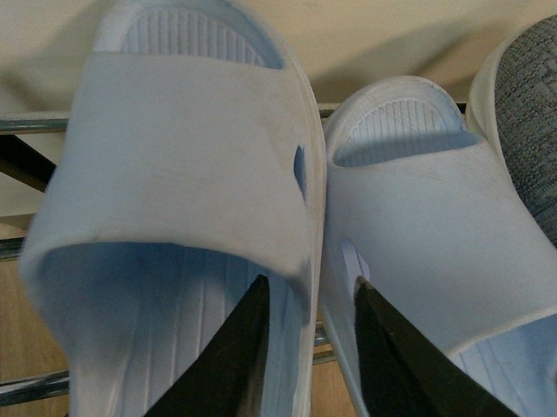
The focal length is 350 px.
Input: Guess how far point (517, 129) is from the lens.
A: 0.62 metres
B: 0.19 metres
C: 1.12 metres
D: 0.35 metres
Output: B: 0.19 metres
Input: How far is it from point (42, 257) over to point (358, 150)?
A: 0.02 metres
B: 0.14 metres
C: 0.07 metres
D: 0.04 metres
Output: B: 0.14 metres
Input: Figure out the depth difference between point (529, 191) and the closer point (62, 213)
A: 0.10 metres
B: 0.05 metres
C: 0.21 metres
Output: A: 0.10 metres
Input: What's the camera depth reading for point (406, 47)?
A: 0.22 metres
B: 0.12 metres
Output: A: 0.22 metres
Input: I'm trying to figure out if point (358, 150) or point (42, 257) is closer to the camera. Which?
A: point (358, 150)
B: point (42, 257)
Output: B: point (42, 257)
Input: At what distance from the camera does point (274, 49) appear?
A: 0.64 metres
B: 0.14 metres
C: 1.38 metres
D: 0.30 metres
Output: B: 0.14 metres
